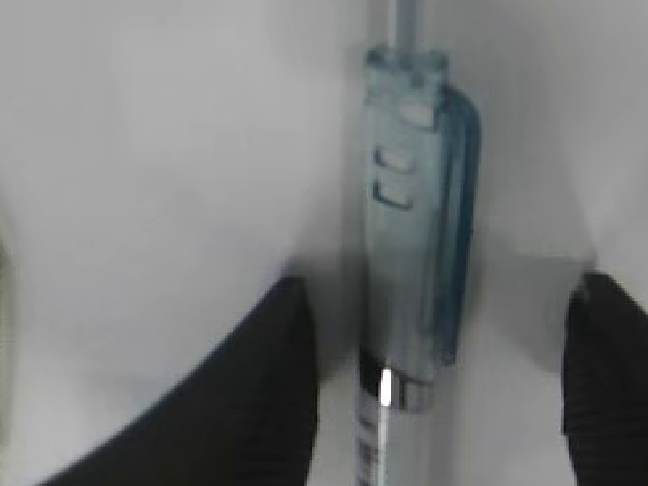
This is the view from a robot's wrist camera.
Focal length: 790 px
Question: side-to-side offset of the blue pen at 404,311 from fingertips
Answer: left 0.004 metres

Question: What's the distance from my viewpoint to the blue pen at 404,311?
Answer: 0.110 metres

